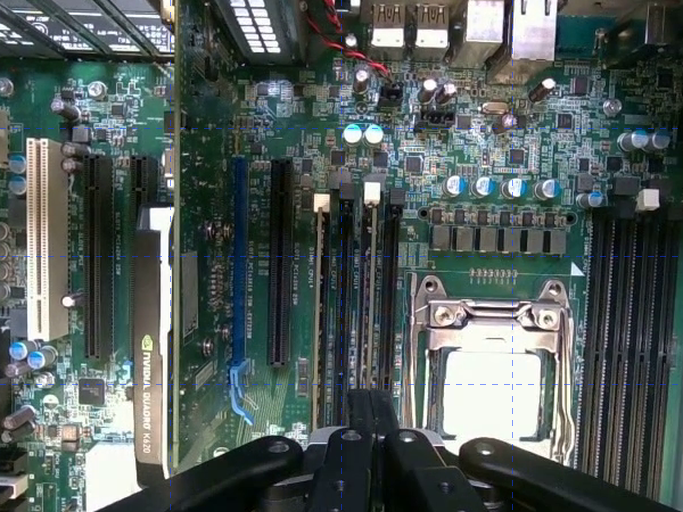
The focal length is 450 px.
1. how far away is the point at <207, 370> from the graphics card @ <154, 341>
That's roughly 3.3 centimetres.
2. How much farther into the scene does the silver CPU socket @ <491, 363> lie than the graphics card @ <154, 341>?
The silver CPU socket @ <491, 363> sits 6.5 centimetres further back.
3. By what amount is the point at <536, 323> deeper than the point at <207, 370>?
Around 3.9 centimetres, I think.
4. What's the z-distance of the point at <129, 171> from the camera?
It's roughly 20.0 centimetres from the lens.
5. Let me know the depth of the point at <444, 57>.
Close to 19.8 centimetres.
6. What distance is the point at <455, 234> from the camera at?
Approximately 19.7 centimetres.
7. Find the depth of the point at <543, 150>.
Close to 20.1 centimetres.
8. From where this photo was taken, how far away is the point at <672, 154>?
Approximately 20.3 centimetres.
